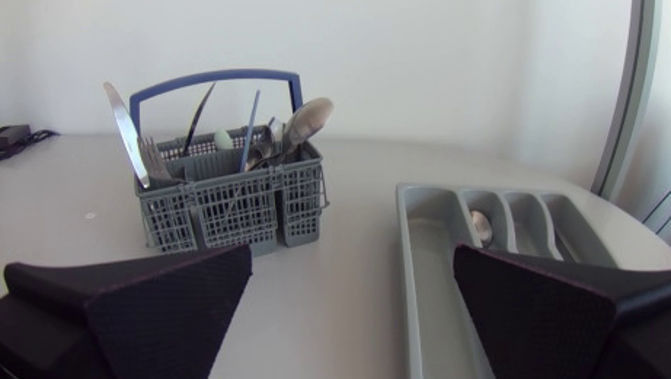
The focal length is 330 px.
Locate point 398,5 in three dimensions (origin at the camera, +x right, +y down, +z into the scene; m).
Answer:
(0.130, -0.391, 0.618)

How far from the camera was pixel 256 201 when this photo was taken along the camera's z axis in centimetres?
37.4

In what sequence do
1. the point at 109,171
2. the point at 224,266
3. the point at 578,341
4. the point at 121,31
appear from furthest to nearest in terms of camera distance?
the point at 121,31 > the point at 109,171 > the point at 224,266 > the point at 578,341

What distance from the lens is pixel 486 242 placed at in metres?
0.41

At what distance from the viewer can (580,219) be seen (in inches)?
15.26

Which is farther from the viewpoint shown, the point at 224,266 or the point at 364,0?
the point at 364,0

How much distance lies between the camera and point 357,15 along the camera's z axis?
63.7 centimetres

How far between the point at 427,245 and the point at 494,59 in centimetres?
49.7

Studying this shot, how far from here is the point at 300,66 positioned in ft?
2.30

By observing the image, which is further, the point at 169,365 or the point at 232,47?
the point at 232,47

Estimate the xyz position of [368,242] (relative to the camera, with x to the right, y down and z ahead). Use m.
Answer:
(0.044, 0.072, 0.439)

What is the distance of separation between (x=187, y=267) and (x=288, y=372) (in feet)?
0.82

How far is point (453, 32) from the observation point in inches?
24.99

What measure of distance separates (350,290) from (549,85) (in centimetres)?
69.9

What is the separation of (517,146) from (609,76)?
1.155ft

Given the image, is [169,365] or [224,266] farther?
[224,266]

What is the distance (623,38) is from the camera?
566 millimetres

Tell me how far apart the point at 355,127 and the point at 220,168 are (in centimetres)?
42.4

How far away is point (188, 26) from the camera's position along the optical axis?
663 millimetres

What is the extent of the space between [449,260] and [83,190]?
2.185 ft

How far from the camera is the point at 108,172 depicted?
0.59 meters

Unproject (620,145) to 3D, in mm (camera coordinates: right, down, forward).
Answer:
(573, -79, 479)

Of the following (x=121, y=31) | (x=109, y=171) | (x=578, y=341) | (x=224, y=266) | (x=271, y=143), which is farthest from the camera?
(x=121, y=31)
